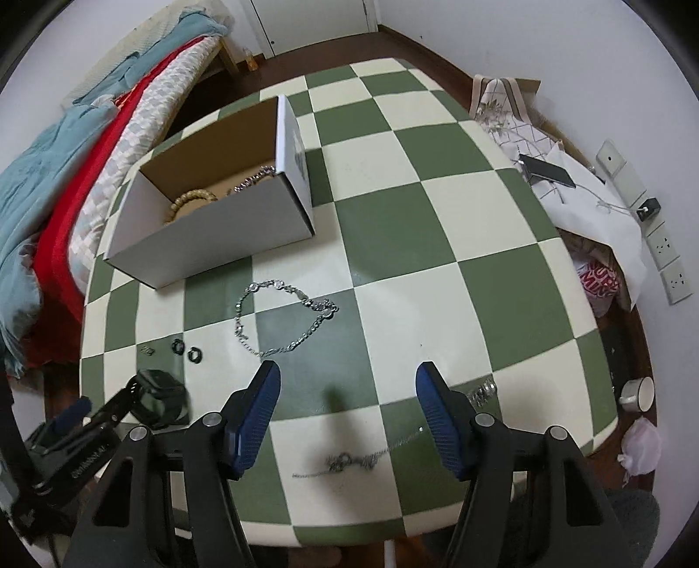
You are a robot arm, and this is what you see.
**Measure the spot at (438, 361) to the spot at (398, 464), straight line.
a) 7.0 centimeters
b) 3.9 centimeters**
a) 7.0 centimeters

**How far from the spot at (386, 326) is the spot at (140, 315)?
a) 7.0 centimeters
b) 13.0 centimeters
c) 45.3 centimeters
d) 24.3 centimeters**
d) 24.3 centimeters

**The spot at (140, 315) closer than the spot at (438, 361)?
a) Yes
b) No**
b) No

**How far away does the spot at (297, 425) sit from the point where this was shot?
a) 73.8 centimeters
b) 34.3 centimeters
c) 16.0 centimeters**
c) 16.0 centimeters

**Depth to the spot at (398, 464), please.
a) 20.8 centimeters
b) 14.1 centimeters
c) 9.5 centimeters
d) 6.5 centimeters**
b) 14.1 centimeters

